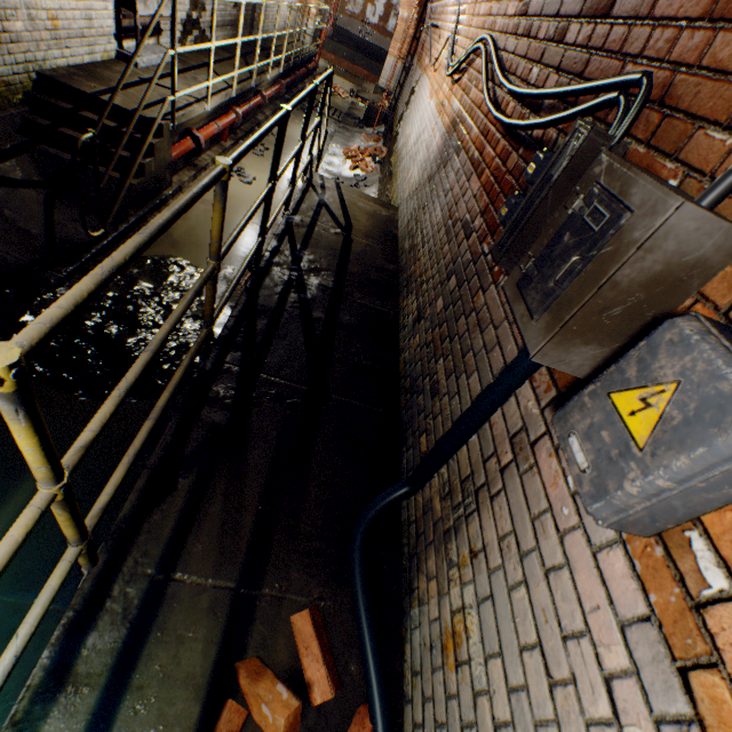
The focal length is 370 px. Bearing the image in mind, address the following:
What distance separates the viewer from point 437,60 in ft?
18.0

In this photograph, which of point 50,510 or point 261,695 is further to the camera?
point 50,510

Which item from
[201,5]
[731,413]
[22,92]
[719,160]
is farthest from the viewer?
[201,5]

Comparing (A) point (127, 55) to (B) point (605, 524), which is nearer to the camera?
(B) point (605, 524)

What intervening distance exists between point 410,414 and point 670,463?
1.87m

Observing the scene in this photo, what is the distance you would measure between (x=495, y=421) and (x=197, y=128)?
23.2 ft

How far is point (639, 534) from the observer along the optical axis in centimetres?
80

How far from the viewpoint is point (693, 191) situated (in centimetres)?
92

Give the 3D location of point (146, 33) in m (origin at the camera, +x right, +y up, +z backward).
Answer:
(-2.19, 3.33, -3.67)

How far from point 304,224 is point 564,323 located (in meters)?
3.72

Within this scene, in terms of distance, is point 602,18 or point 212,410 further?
point 212,410

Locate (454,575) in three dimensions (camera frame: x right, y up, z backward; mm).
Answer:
(360, -852, -1485)

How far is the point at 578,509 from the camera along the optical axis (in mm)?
1019

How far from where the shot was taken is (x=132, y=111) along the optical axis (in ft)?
14.6

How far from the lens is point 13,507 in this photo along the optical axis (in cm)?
232

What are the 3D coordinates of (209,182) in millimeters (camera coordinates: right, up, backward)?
(-614, 722, -1440)

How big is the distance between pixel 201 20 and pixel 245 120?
1.87 m

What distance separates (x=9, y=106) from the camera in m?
4.06

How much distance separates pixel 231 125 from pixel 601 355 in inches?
325

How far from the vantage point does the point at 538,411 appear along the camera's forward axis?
4.23 feet

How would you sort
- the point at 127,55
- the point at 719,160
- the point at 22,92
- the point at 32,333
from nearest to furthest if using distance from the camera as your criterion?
the point at 32,333 < the point at 719,160 < the point at 22,92 < the point at 127,55

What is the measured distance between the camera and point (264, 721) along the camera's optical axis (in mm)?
1333

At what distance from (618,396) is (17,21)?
20.9 feet
